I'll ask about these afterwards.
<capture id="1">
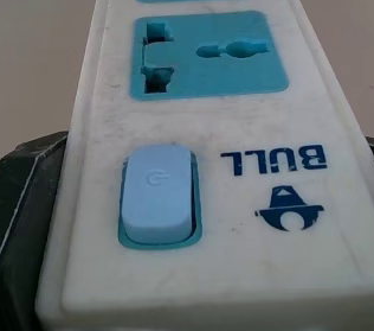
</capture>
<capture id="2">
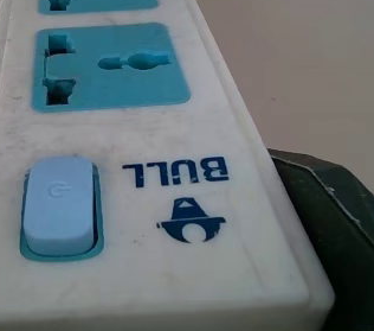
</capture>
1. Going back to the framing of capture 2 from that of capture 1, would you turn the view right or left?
right
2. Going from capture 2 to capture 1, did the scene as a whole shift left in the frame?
no
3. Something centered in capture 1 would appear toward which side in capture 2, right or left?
left
